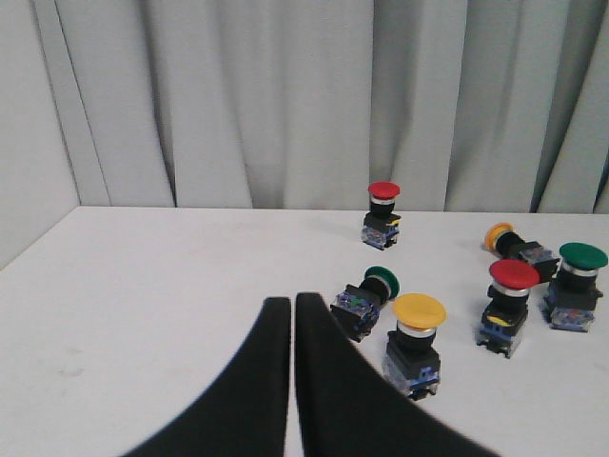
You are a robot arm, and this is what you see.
The yellow button near (415, 309): how wide?
=> 3.6 centimeters
Determine the distance from the red cap near (512, 273) to the yellow button near (415, 309).
=> 10.5 centimeters
What's the z-distance of the yellow button near (415, 309) from the camera?
=> 34.0 centimeters
